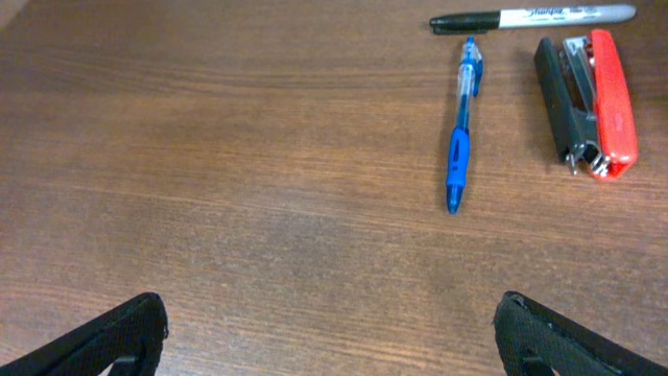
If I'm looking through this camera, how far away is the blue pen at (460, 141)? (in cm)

20.6

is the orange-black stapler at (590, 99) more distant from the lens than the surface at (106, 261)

No

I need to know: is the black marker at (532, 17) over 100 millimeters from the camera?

Yes

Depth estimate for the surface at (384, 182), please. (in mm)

216

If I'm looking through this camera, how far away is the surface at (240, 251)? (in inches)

8.4

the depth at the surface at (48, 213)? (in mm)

259

